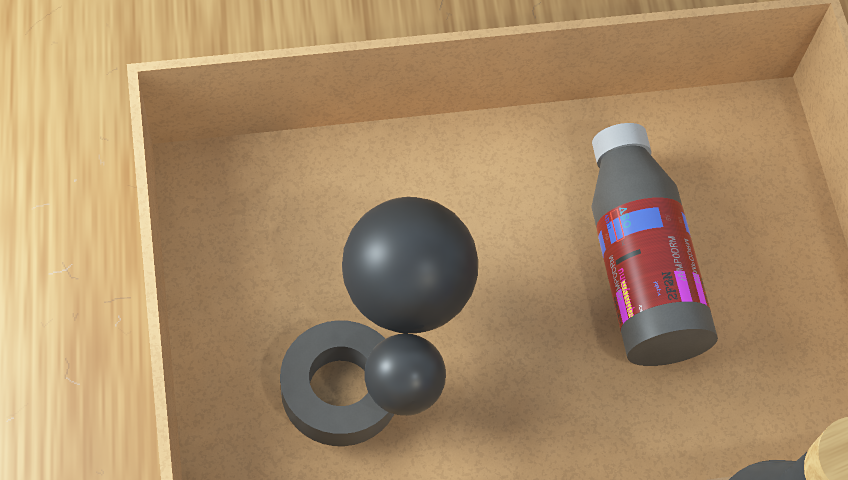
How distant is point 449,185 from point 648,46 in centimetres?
13.2

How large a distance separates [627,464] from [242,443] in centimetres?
19.4

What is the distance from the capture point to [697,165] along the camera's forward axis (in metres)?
0.822

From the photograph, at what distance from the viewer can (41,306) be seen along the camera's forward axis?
2.503 ft

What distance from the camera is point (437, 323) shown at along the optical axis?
2.306ft

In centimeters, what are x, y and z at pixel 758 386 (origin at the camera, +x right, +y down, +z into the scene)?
(17.4, 7.6, 76.3)

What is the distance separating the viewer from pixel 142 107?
29.54 inches

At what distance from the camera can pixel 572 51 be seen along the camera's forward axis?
79.1cm

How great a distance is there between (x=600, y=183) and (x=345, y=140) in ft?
0.476

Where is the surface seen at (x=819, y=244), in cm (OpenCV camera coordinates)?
(21.7, 0.2, 80.4)

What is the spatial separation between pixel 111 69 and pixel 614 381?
33.2 centimetres

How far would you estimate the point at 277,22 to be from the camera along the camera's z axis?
2.796 feet

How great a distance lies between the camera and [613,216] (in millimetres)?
760

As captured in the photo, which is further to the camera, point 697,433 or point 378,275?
point 697,433

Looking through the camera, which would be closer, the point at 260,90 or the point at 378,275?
the point at 378,275

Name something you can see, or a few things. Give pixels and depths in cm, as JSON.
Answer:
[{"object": "bottle", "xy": [648, 252], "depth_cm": 74.3}]

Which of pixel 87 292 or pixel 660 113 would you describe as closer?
pixel 87 292

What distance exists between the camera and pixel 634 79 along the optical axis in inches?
32.58
